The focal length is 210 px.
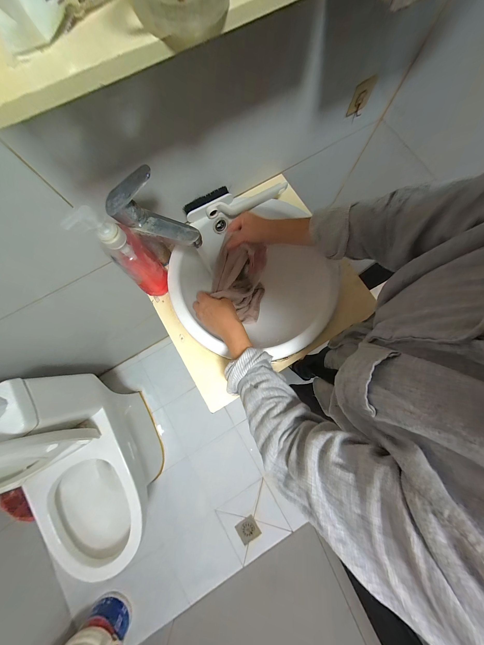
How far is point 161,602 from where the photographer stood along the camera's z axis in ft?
3.486

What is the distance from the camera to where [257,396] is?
0.932ft

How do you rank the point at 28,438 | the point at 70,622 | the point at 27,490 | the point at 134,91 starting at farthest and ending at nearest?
the point at 70,622
the point at 27,490
the point at 28,438
the point at 134,91

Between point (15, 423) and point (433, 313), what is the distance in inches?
34.61

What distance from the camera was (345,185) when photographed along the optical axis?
2.526ft

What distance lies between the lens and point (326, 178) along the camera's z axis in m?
0.710

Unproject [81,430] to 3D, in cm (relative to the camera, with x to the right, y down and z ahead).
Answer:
(-52.8, 35.6, 68.1)

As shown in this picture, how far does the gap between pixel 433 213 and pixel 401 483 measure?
281 mm

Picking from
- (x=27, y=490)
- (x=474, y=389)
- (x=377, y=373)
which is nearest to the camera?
(x=474, y=389)

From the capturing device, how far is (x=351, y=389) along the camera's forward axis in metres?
0.254

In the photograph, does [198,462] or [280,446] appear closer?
[280,446]

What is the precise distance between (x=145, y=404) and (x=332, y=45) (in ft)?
4.612

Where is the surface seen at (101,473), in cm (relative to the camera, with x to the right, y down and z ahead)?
(-62.9, 67.7, 92.7)

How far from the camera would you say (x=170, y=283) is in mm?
445

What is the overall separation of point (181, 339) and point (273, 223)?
31.4 centimetres

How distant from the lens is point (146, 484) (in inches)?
40.05

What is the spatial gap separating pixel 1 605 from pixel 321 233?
182.0cm

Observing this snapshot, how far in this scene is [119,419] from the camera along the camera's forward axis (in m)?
0.997

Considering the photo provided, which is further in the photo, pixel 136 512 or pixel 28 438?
pixel 136 512

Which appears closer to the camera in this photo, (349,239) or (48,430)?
(349,239)

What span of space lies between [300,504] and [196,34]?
428 millimetres

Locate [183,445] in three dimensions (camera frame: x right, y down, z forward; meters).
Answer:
(-0.348, 0.735, 1.236)

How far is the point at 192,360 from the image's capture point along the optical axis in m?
0.463
